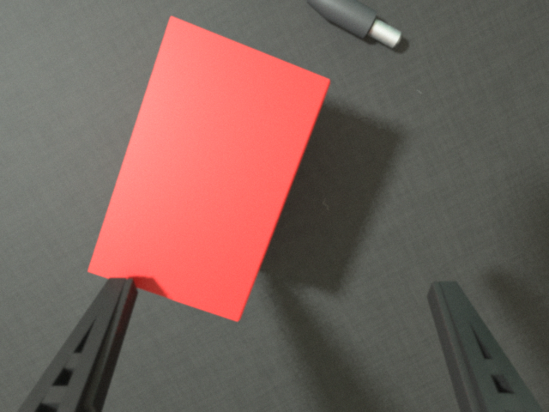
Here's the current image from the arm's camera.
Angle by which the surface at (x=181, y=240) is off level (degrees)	0
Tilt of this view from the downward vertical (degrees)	9
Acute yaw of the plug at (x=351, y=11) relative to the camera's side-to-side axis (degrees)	26
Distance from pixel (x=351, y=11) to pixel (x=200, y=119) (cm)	6.8
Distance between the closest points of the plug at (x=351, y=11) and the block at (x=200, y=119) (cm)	2.5
